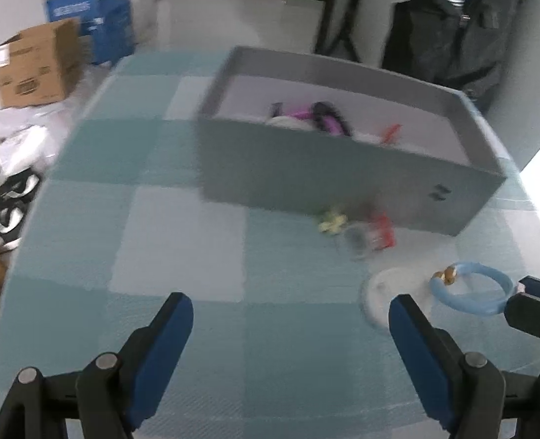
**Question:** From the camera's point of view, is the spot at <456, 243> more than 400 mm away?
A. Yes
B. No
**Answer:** B

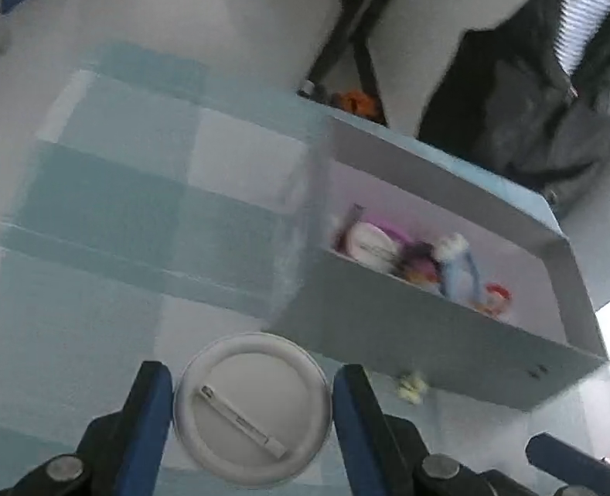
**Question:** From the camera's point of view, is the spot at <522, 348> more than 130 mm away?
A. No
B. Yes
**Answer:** B

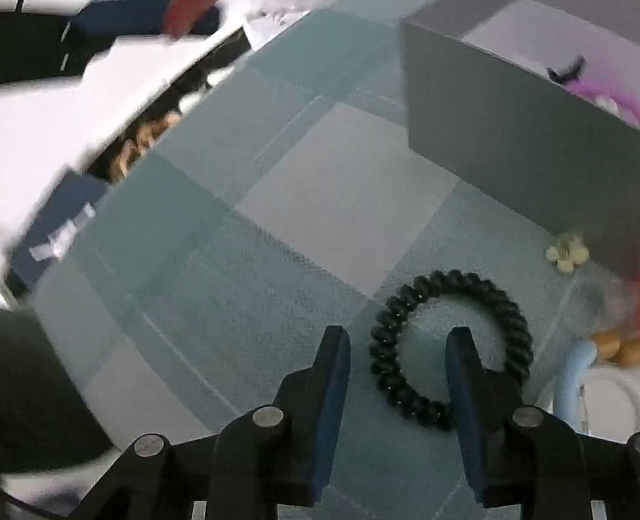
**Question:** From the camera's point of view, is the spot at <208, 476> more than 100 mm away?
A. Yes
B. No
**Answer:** B

